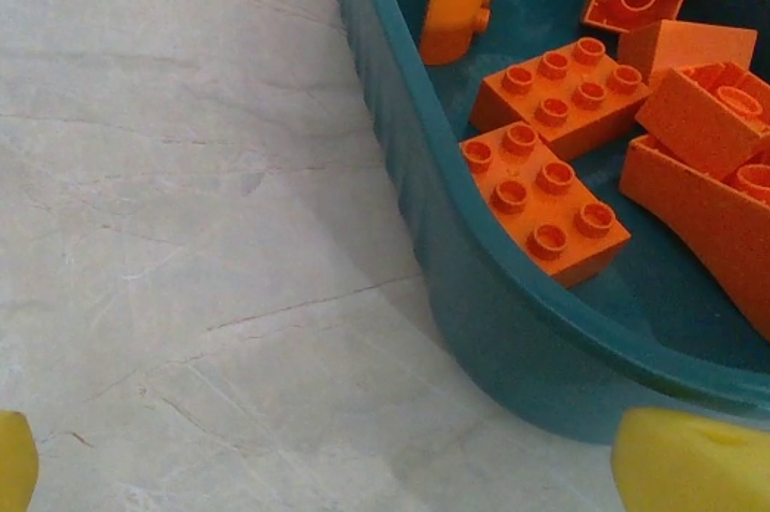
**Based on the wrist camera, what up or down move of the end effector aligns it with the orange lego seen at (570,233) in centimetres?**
Up by 0.3 cm

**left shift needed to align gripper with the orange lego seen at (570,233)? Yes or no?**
No

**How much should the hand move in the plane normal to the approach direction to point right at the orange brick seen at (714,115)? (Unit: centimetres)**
Right by 11.0 cm; up by 3.0 cm

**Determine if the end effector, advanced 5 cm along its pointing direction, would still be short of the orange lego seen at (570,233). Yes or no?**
Yes

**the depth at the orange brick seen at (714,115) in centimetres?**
15.9 cm

